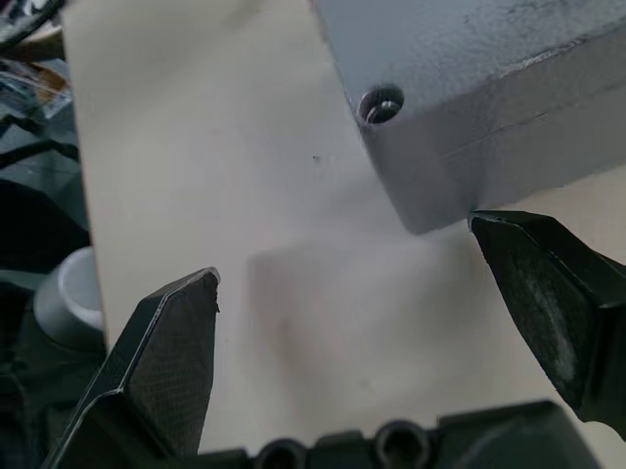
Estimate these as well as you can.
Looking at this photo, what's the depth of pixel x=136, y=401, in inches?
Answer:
2.4 in
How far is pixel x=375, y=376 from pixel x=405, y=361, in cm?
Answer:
0.9 cm
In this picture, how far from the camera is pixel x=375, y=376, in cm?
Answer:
10.0 cm
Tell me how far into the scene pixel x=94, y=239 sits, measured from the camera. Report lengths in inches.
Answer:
5.7 in
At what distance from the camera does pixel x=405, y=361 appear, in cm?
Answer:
9.9 cm
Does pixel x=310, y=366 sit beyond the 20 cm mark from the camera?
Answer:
no
